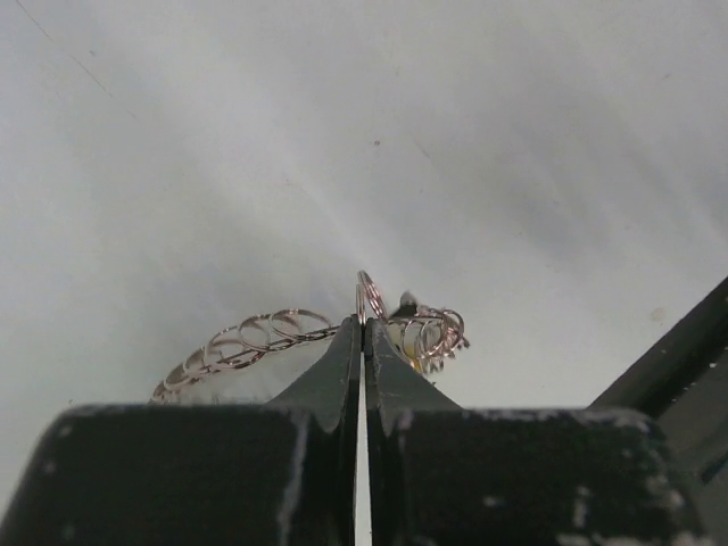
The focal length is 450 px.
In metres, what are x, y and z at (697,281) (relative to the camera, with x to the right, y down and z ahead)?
(0.271, 0.004, 0.361)

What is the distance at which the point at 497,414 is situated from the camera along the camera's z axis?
35 mm

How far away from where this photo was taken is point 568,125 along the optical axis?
35.5 cm

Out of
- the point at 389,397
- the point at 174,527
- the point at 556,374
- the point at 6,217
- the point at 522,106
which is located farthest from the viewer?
the point at 522,106

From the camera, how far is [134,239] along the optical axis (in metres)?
0.283

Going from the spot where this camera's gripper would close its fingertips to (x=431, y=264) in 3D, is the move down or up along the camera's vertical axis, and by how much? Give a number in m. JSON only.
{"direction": "up", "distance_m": 0.026}

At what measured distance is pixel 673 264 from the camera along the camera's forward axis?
359 mm

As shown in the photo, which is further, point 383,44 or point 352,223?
point 383,44

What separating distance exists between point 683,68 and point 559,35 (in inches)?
4.72

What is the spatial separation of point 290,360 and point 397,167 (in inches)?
6.13

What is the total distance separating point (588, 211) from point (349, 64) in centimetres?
21.6

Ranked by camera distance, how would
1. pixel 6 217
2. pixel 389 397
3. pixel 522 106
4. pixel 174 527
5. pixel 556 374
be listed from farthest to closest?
pixel 522 106 > pixel 556 374 > pixel 6 217 > pixel 389 397 > pixel 174 527

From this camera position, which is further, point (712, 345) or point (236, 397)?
point (712, 345)

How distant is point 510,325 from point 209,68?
0.920ft

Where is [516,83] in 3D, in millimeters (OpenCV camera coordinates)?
(119, -154, 352)

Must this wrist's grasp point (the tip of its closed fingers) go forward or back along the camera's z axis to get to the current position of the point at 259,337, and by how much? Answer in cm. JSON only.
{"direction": "forward", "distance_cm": 14.2}

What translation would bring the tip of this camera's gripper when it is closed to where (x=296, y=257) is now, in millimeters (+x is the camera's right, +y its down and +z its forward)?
(-47, -30, 152)

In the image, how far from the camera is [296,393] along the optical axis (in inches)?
3.44

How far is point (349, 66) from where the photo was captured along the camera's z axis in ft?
1.074

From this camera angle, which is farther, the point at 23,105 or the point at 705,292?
the point at 705,292

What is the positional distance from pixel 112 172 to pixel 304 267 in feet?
0.453

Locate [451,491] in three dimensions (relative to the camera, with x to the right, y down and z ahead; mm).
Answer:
(6, 15, 31)

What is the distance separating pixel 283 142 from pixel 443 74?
0.135 m

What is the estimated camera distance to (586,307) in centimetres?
33.8

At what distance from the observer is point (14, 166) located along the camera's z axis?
10.79 inches

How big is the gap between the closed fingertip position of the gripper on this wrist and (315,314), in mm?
154

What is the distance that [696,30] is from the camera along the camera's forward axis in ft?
1.288
